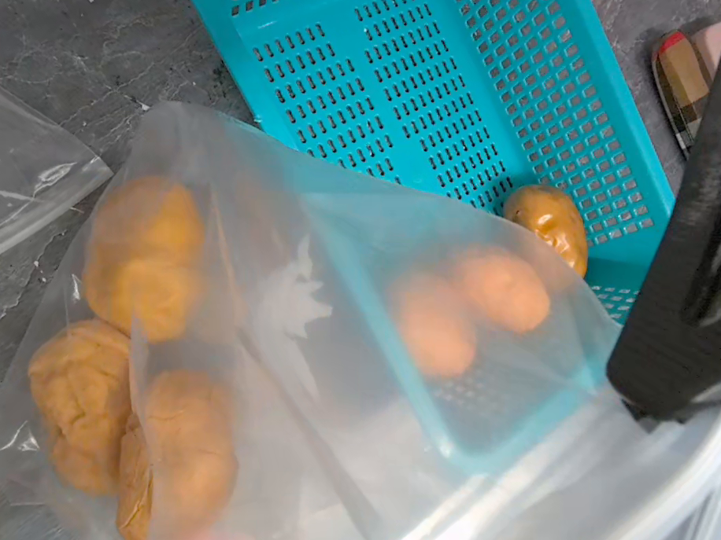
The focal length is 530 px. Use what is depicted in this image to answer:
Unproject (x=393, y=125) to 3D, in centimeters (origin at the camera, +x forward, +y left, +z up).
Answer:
(43.1, -2.8, 10.7)

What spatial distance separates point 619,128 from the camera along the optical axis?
393mm

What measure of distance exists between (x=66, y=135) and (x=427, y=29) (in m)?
0.283

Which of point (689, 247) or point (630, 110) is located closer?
point (689, 247)

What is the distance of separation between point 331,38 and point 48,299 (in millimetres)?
263

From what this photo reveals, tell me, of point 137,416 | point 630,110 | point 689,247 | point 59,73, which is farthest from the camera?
point 630,110

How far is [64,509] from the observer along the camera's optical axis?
1.040 feet

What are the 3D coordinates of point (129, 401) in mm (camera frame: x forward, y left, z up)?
(235, 99, -54)

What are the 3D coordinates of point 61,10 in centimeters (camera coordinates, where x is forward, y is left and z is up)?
(36.3, 18.5, 15.0)

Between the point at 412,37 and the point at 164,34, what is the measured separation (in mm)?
190

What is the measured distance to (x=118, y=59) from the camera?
1.215 feet

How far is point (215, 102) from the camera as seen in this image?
387 mm

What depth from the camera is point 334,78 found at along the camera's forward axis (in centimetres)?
42.2

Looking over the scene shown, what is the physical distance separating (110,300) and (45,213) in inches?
5.19

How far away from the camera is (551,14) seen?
0.398 m

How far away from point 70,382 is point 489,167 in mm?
349

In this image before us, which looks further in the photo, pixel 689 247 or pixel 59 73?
pixel 59 73

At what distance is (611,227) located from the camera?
427 mm

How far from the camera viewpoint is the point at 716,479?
79mm

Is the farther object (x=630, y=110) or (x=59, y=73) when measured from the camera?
(x=630, y=110)

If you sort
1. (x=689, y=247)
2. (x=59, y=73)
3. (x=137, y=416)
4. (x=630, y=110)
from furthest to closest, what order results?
1. (x=630, y=110)
2. (x=59, y=73)
3. (x=137, y=416)
4. (x=689, y=247)

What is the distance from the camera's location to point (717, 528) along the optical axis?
78mm

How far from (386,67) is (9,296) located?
302mm
